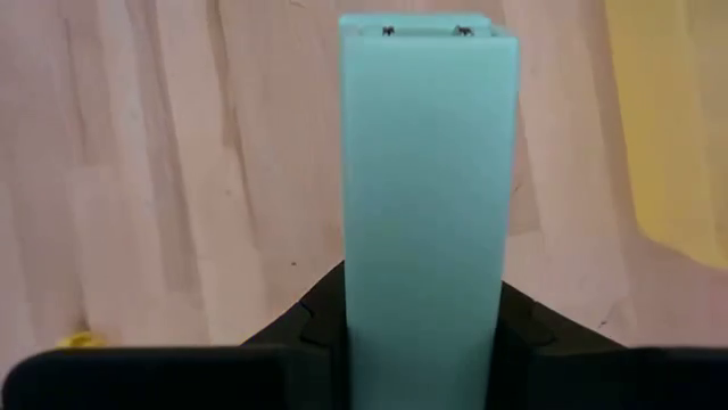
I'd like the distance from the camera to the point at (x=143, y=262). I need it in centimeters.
The camera is 26.6 centimeters from the point at (x=143, y=262).
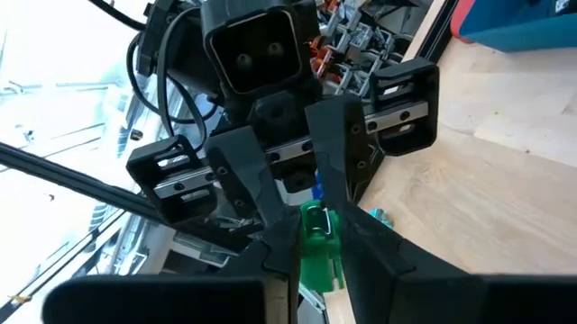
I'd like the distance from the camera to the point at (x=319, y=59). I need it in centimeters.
The camera is 224.1 centimeters from the point at (x=319, y=59).
